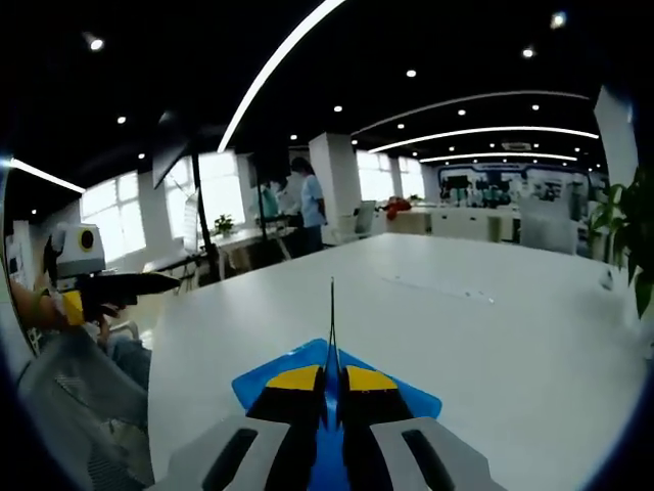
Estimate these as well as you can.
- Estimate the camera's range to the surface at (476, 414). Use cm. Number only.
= 14.0
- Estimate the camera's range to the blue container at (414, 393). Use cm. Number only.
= 14.7
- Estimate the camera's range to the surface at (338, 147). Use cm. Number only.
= 362.8
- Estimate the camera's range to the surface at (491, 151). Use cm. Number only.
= 375.3
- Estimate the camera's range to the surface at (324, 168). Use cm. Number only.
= 369.7
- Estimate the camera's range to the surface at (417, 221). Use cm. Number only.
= 276.5
